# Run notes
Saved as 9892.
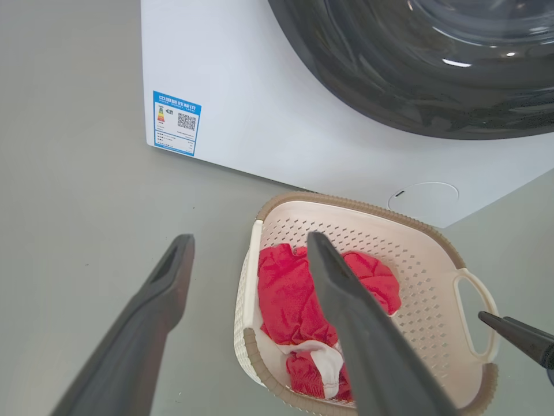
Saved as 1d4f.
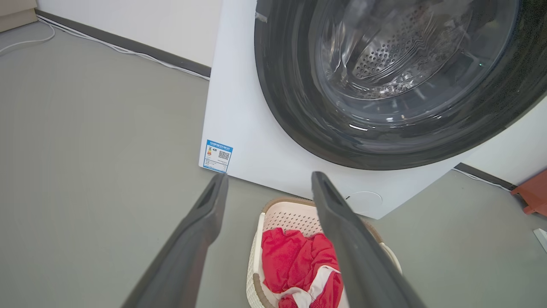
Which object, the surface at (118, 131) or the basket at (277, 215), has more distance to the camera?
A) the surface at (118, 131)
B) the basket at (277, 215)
A
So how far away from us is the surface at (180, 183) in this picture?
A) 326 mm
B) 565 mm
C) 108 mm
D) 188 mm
B
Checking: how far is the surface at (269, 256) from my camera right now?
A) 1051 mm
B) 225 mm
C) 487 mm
C
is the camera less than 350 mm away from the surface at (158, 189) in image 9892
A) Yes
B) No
B
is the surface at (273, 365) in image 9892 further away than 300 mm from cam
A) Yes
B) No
A
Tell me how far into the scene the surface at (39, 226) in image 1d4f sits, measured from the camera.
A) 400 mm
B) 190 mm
A
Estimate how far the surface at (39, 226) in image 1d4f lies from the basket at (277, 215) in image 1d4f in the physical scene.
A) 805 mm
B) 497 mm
B
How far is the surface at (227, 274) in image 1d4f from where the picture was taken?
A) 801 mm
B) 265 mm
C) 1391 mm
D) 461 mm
D
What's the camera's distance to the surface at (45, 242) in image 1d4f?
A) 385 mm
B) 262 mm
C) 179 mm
A
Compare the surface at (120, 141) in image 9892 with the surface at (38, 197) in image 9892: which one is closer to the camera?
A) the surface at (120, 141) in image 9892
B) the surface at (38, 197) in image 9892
B
